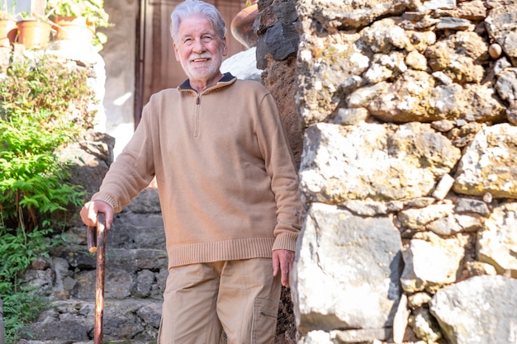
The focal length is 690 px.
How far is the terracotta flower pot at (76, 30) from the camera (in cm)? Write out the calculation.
Edge pixels: (54, 27), (94, 32)
True span ≈ 34.0 cm
Span in pixels = √((94 − 54)² + (32 − 27)²) = 40 px
Distance from the camera = focal length × true span ÷ span in pixels = 690 × 34.0 ÷ 40 = 586.5 cm
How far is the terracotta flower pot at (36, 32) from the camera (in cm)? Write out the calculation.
Edge pixels: (17, 34), (50, 34)
True span ≈ 27.4 cm
Span in pixels = 50 − 17 = 33 px
Distance from the camera = focal length × true span ÷ span in pixels = 690 × 27.4 ÷ 33 = 572.9 cm
